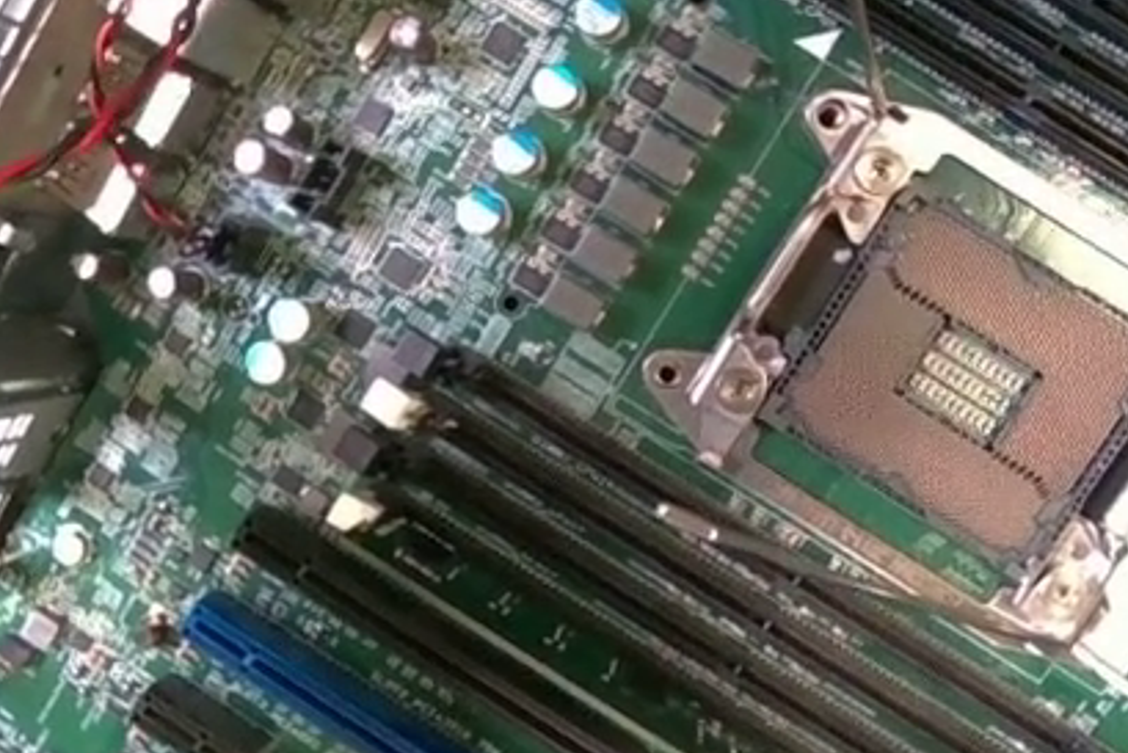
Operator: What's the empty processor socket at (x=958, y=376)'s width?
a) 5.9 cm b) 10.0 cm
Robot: a)
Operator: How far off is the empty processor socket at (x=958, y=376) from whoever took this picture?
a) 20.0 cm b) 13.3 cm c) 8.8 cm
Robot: a)
